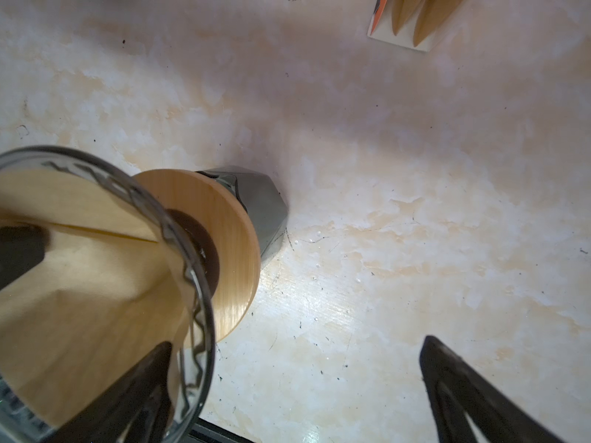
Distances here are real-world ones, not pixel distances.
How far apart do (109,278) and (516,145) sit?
0.966 feet

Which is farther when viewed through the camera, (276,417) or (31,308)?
(276,417)

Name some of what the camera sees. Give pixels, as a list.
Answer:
- grey glass server (263,207)

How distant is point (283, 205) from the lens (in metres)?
0.233

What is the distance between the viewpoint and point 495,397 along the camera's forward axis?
6.5 cm

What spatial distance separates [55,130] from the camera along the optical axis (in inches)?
10.07

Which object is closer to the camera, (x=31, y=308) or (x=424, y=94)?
(x=31, y=308)

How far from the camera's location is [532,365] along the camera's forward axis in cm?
23.0

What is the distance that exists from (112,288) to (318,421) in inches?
9.90

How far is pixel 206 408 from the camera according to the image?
287mm

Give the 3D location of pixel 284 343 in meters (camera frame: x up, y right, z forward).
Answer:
(-0.117, -0.011, 0.261)

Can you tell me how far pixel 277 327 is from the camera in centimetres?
25.9

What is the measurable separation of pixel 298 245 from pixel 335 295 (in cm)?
5.8

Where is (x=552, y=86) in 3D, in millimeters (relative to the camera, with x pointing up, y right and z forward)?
(100, 204, 191)

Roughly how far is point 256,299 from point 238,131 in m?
0.157

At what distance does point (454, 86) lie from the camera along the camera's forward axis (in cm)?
20.0

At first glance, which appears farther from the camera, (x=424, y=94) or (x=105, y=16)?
(x=105, y=16)

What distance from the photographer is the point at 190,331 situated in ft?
0.263
